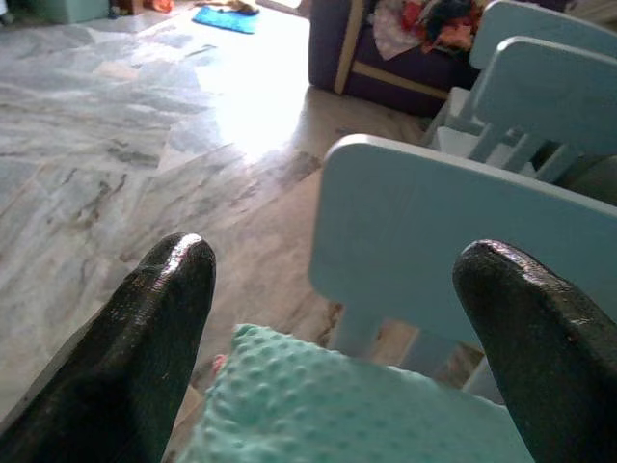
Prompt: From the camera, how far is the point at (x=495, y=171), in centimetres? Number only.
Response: 36.4

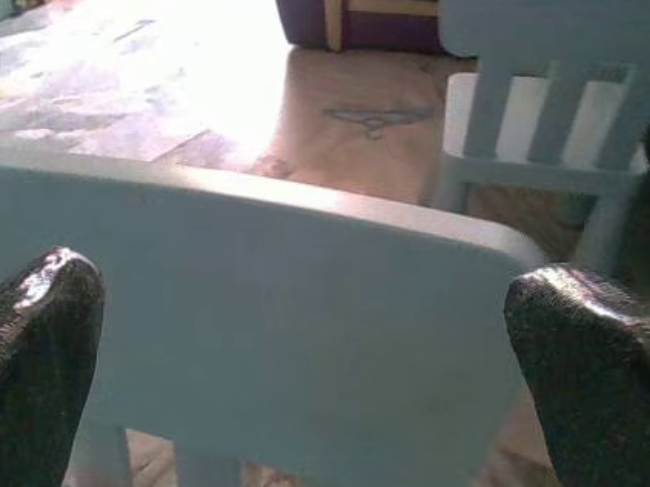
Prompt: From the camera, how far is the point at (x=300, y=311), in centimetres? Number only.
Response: 34.0

